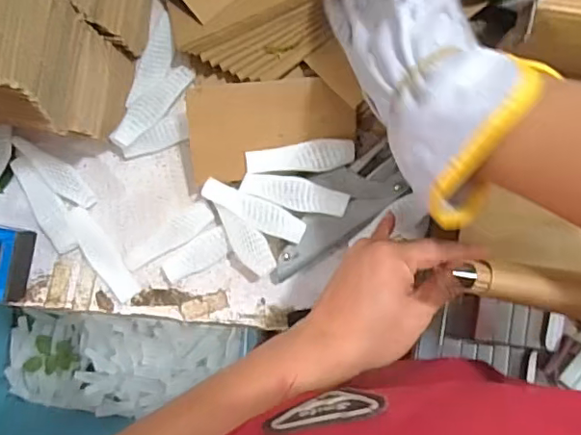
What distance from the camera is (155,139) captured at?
47.4cm

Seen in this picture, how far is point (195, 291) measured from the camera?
48.5 centimetres

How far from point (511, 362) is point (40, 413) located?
50.96 inches

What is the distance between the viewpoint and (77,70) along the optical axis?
0.389 metres

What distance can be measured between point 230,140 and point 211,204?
0.059 metres

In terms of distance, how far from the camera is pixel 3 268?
1.514 ft

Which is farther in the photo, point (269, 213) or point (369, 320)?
point (269, 213)

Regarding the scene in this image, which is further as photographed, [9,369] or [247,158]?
[9,369]

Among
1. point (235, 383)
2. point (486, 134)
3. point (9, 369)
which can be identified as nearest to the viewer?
point (486, 134)

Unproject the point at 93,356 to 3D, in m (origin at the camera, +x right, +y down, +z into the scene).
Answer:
(-0.452, 0.320, 1.300)

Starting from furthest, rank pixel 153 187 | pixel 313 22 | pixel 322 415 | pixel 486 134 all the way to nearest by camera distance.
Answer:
pixel 153 187 > pixel 313 22 > pixel 486 134 > pixel 322 415

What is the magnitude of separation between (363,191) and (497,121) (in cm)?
20.6

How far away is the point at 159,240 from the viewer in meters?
0.482

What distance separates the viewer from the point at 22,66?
319mm

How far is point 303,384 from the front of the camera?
12.52 inches

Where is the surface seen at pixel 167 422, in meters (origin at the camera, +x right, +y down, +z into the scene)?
(-0.068, 0.112, 0.312)

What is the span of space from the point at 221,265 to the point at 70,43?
21.1 centimetres

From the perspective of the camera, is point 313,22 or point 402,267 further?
point 313,22

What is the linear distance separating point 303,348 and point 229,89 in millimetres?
209

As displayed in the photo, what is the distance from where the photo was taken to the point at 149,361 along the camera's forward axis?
50.25 inches

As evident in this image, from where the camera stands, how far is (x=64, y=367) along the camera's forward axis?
1313mm

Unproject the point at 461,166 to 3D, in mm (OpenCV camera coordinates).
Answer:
(82, -25, 266)

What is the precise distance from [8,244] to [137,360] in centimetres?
87.4
